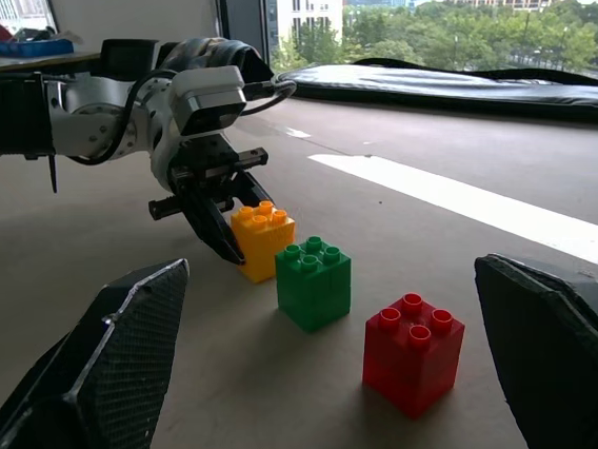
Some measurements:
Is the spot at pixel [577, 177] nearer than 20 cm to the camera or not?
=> No
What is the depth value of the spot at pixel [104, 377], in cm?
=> 6.2 cm
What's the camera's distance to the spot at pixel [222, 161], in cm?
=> 30.3 cm
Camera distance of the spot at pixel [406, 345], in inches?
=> 6.7 in
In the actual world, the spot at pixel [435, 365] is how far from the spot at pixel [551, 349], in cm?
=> 11.0 cm
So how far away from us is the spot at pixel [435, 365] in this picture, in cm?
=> 17.2 cm
